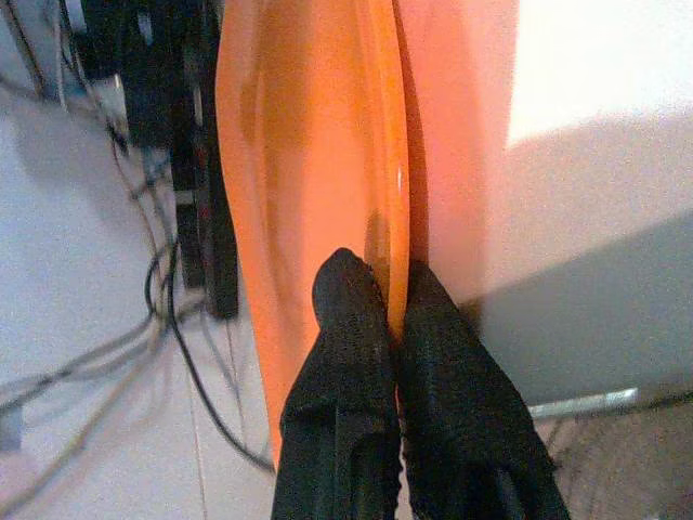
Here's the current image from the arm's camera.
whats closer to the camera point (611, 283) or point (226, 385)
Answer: Point (611, 283) sits closer.
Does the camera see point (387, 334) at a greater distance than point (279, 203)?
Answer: no
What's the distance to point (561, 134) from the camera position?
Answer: 66mm.
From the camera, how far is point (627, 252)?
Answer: Depth: 61mm.
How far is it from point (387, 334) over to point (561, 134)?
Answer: About 42mm.
